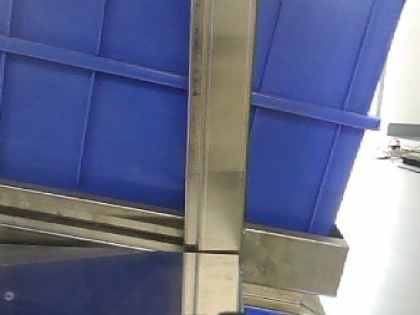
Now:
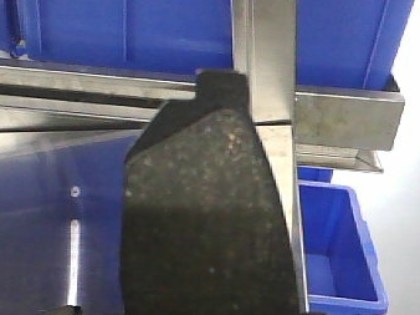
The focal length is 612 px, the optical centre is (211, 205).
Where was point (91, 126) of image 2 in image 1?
[33, 241]
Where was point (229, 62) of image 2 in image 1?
[180, 197]
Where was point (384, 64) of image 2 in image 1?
[328, 213]
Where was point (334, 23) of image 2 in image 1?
[283, 169]
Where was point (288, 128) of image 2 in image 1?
[235, 257]
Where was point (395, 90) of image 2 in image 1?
[339, 236]
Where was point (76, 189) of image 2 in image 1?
[10, 294]
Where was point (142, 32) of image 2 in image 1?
[97, 161]
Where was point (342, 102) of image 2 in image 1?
[288, 243]
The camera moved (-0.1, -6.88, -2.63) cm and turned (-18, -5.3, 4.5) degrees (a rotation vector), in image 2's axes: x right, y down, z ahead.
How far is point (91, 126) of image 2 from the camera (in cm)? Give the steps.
In image 1: (33, 241)
Lens distortion: small
With the camera's turn undone = (33, 241) rotated by (18, 5.3, -4.5) degrees = (85, 59)
Disparity in y = 59 - 126 = -67 px
Pixels from centre = 59 - 205 = -146 px
Depth = (focal length * move down - pixels from centre * move ahead) / disparity = (612 * (-6.88) - (-146) * (-2.63)) / (-67) = (-4210.56 - 383.98) / (-67) = -4594.54 / (-67) = 68.6 cm
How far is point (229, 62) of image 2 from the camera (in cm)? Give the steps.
In image 1: (180, 197)
Lens distortion: small
With the camera's turn undone = (180, 197) rotated by (18, 5.3, -4.5) degrees = (228, -2)
Disparity in y = -2 - 62 = -64 px
Pixels from centre = -2 - 205 = -207 px
Depth = (focal length * move down - pixels from centre * move ahead) / disparity = (612 * (-6.88) - (-207) * (-2.63)) / (-64) = (-4210.56 - 544.41) / (-64) = -4754.97 / (-64) = 74.3 cm
